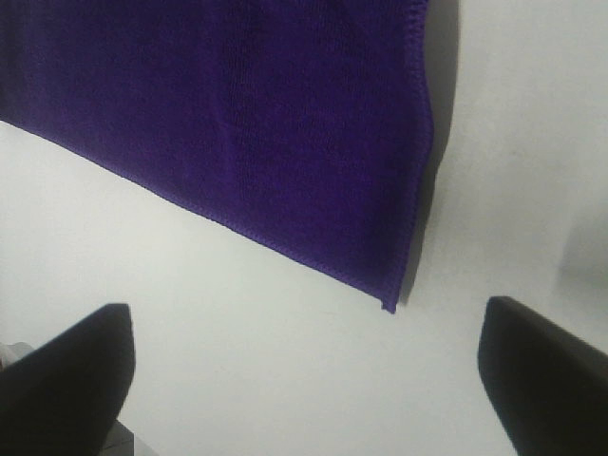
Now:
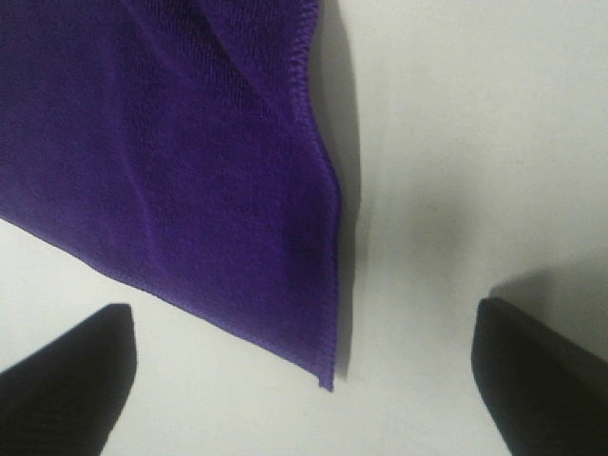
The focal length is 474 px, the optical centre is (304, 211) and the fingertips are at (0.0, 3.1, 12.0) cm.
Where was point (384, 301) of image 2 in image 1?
[454, 237]
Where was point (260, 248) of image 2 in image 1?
[340, 185]
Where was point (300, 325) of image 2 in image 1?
[370, 255]
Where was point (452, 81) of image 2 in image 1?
[555, 42]
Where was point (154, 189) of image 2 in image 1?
[241, 126]
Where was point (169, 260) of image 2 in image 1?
[244, 193]
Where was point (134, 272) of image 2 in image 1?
[205, 203]
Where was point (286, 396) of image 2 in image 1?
[346, 317]
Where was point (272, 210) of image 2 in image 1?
[358, 150]
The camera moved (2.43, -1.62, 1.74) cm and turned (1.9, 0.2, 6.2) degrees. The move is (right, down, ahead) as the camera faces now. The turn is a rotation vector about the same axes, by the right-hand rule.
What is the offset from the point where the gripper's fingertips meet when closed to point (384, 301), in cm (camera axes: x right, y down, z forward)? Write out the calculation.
Match in image 1: (454, 237)
Lens distortion: small
Corrected for the turn = (454, 237) rotated by (-1.9, -0.2, -6.2) degrees = (455, 236)
Disparity in x = 455 − 384 = 71 px
Pixels from centre = 455 − 304 = 151 px
Depth = (focal length × move right − pixels from centre × move ahead) ÷ disparity = (474 × 2.43 − 151 × 1.74) ÷ 71 = (1151.82 − 262.74) ÷ 71 = 889.08 ÷ 71 = 12.5 cm
Right of the camera = (x − centre x) × depth ÷ focal length = (384 − 304) × 12.5 ÷ 474 = 2.1 cm
Down from the camera = (y − centre y) × depth ÷ focal length = (301 − 211) × 12.5 ÷ 474 = 2.4 cm
Offset = (right, down, depth) − fingertips = (2.1, 2.4, 12.5) − (0.0, 3.1, 12.0) = (2.1, -0.7, 0.5) cm
Is that point where the fingertips would close? maybe
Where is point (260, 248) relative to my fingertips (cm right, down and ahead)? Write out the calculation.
Match in image 1: (340, 185)
Lens distortion: small
Corrected for the turn = (340, 185) rotated by (-1.9, -0.2, -6.2) degrees = (336, 197)
Disparity in x = 336 − 260 = 76 px
Pixels from centre = 336 − 304 = 32 px
Depth = (focal length × move right − pixels from centre × move ahead) ÷ disparity = (474 × 2.43 − 32 × 1.74) ÷ 76 = (1151.82 − 55.68) ÷ 76 = 1096.14 ÷ 76 = 14.4 cm
Right of the camera = (x − centre x) × depth ÷ focal length = (260 − 304) × 14.4 ÷ 474 = -1.3 cm
Down from the camera = (y − centre y) × depth ÷ focal length = (248 − 211) × 14.4 ÷ 474 = 1.1 cm
Offset = (right, down, depth) − fingertips = (-1.3, 1.1, 14.4) − (0.0, 3.1, 12.0) = (-1.3, -2.0, 2.4) cm
Is that point where the fingertips would close? no
